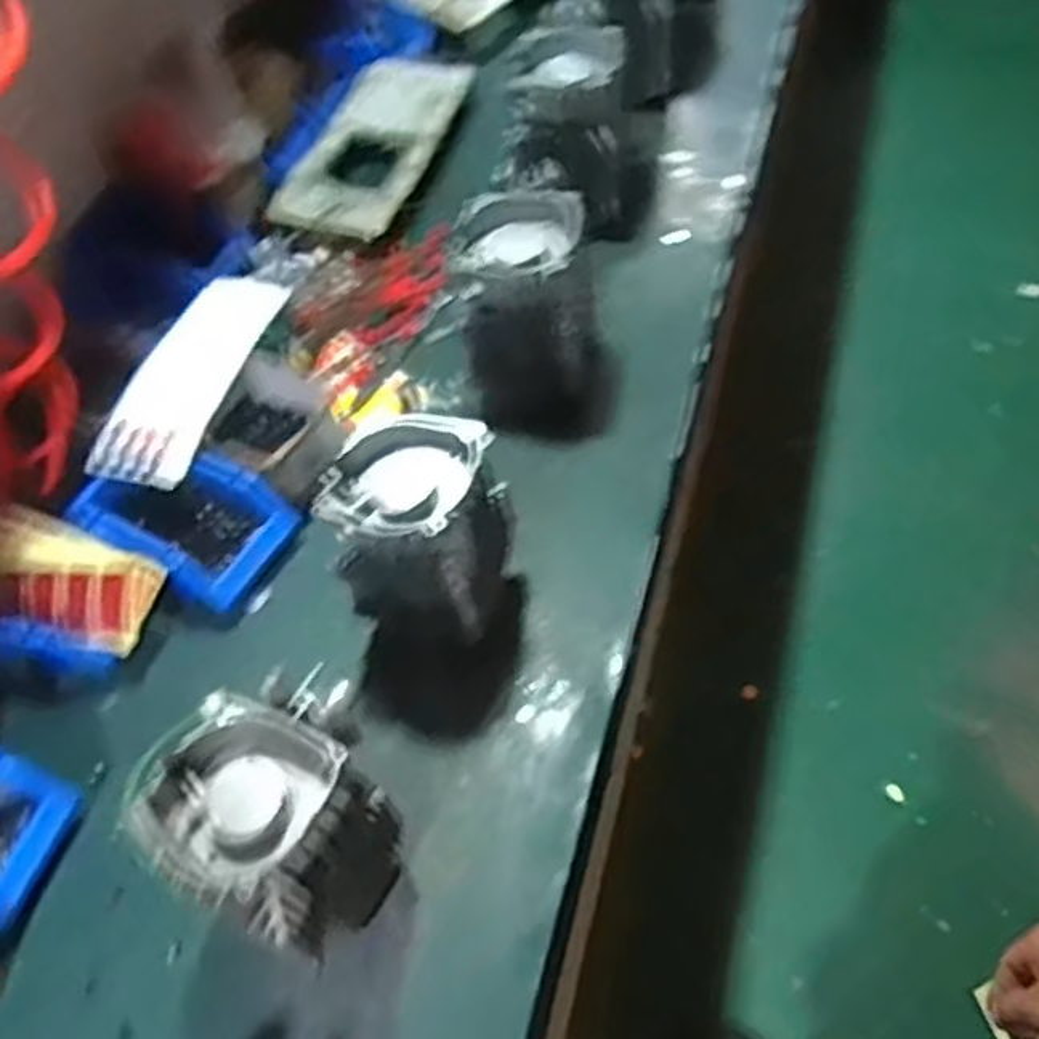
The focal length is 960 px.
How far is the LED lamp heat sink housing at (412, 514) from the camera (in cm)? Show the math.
Edge pixels: (416, 412), (416, 632)
Physical size ≈ 19.0 cm
Apparent size = 632 − 412 = 220 px
Depth = focal length × physical size / apparent size = 960 × 19.0 / 220 = 82.9 cm
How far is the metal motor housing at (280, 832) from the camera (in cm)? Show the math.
Edge pixels: (192, 715), (381, 910)
Physical size ≈ 20.0 cm
Apparent size = √((381 − 192)² + (910 − 715)²) = 272 px
Depth = focal length × physical size / apparent size = 960 × 20.0 / 272 = 70.6 cm
